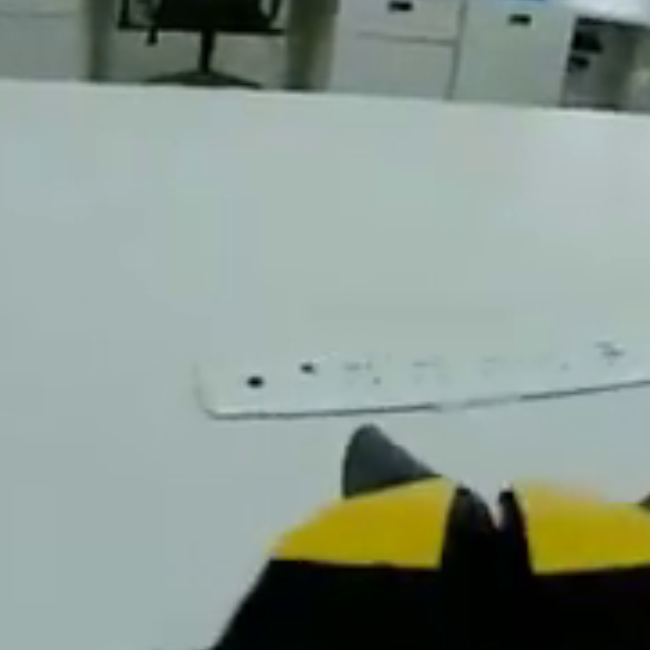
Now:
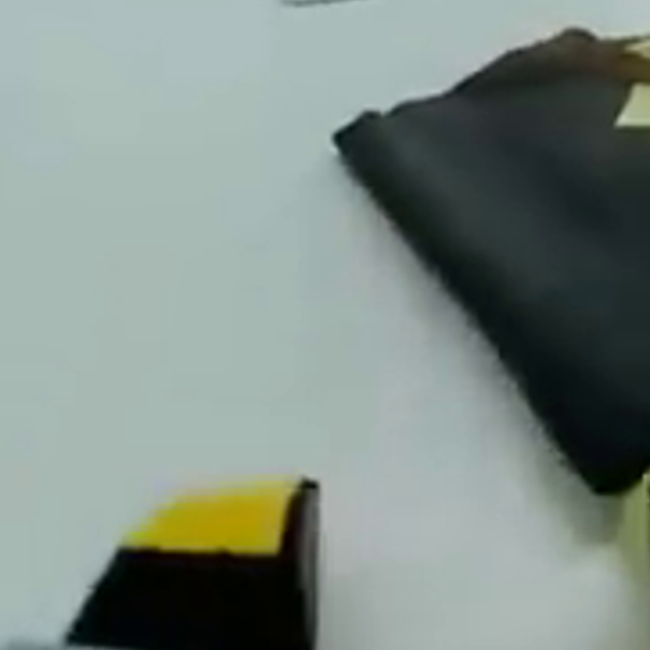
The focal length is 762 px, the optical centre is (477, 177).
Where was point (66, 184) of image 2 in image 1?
out of view
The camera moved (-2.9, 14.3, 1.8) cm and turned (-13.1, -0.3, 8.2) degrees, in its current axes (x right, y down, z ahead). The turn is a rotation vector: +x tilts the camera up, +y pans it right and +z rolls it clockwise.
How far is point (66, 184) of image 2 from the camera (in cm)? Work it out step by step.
In image 1: out of view, so can't triangulate
Estimated depth ≈ 22.8 cm
